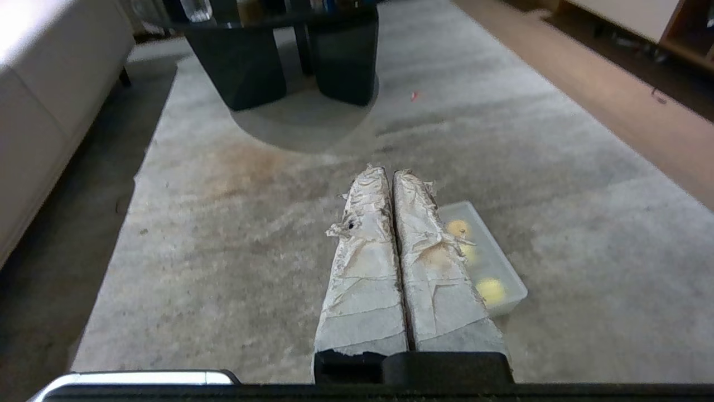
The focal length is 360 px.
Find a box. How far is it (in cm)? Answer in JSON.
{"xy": [511, 301], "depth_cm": 69.3}
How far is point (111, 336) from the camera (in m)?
0.80
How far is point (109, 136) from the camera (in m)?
1.38
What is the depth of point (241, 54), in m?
1.25
